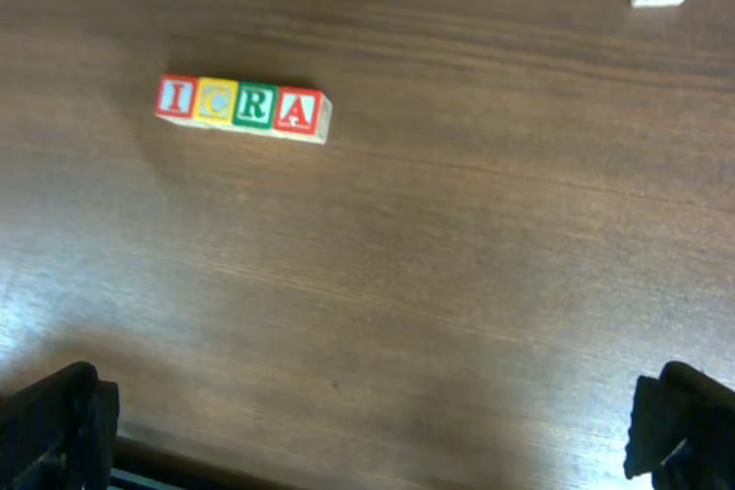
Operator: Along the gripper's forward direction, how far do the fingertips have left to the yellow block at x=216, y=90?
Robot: ~11 inches
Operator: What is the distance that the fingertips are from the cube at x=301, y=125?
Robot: ~10 inches
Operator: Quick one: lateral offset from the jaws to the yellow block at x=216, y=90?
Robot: left 4 inches
